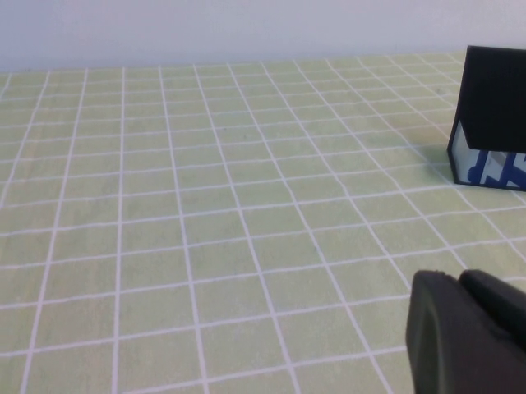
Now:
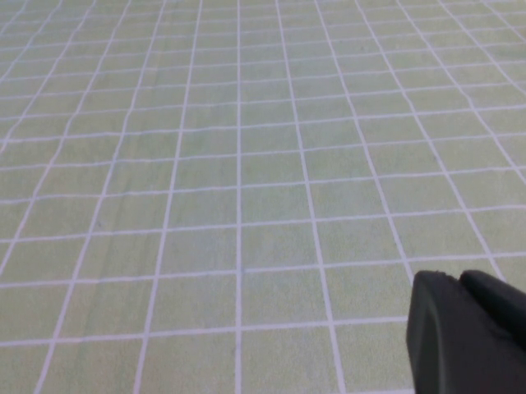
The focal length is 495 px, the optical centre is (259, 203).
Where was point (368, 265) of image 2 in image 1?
[253, 375]
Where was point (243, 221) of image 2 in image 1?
[121, 333]
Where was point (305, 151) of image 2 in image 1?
[189, 247]
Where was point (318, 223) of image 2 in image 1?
[202, 330]
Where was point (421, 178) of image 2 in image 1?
[303, 271]
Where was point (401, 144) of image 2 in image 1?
[284, 236]
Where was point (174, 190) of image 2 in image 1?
[44, 300]
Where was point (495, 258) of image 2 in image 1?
[375, 356]
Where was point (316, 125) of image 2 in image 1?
[200, 218]
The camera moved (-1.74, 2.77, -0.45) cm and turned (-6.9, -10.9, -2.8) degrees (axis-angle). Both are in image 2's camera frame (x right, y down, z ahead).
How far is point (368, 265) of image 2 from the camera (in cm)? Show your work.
Match in image 1: (253, 375)
Lens distortion: small
Without the rotation = (253, 375) rotated by (6.9, 10.9, 2.8) degrees = (340, 314)
Shift in y = 314 - 265 = 49 px
Pixels from centre = 314 - 203 = 111 px
Depth = (focal length × move down - pixels from centre × move ahead) / shift = (495 × 2.77 - 111 × (-0.45)) / 49 = (1371.15 - (-49.95)) / 49 = 1421.1 / 49 = 29.0 cm
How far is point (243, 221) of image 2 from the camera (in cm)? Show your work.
Match in image 1: (121, 333)
Lens distortion: small
Without the rotation = (121, 333) rotated by (6.9, 10.9, 2.8) degrees = (216, 263)
Shift in y = 263 - 221 = 42 px
Pixels from centre = 263 - 203 = 60 px
Depth = (focal length × move down - pixels from centre × move ahead) / shift = (495 × 2.77 - 60 × (-0.45)) / 42 = (1371.15 - (-27)) / 42 = 1398.15 / 42 = 33.3 cm
